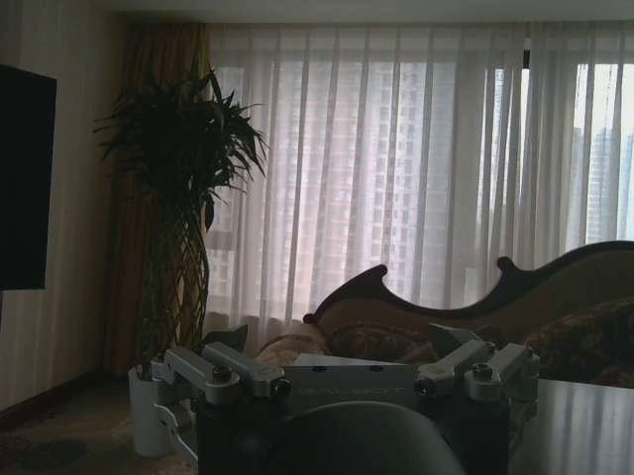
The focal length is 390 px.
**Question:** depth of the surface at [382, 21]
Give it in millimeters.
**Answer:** Approximately 2249 millimeters.

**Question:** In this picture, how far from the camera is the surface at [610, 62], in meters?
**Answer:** Approximately 2.264 meters.

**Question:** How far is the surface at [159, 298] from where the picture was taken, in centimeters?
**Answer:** Approximately 182.7 centimeters.

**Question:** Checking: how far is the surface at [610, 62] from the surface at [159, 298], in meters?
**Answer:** Approximately 2.822 meters.

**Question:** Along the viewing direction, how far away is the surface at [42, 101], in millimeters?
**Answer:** Approximately 1681 millimeters.

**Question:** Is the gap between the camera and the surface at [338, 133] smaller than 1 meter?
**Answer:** No.

